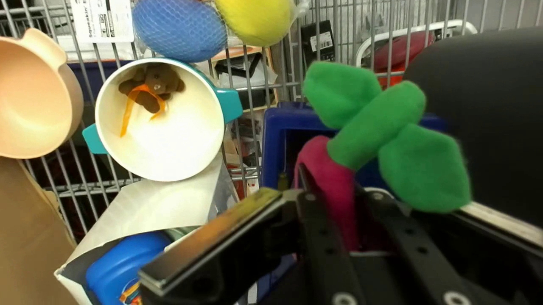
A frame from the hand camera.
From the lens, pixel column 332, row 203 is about 0.134m away.
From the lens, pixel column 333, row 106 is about 0.140m away.
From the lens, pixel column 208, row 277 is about 0.087m away.
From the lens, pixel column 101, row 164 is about 0.386m away.
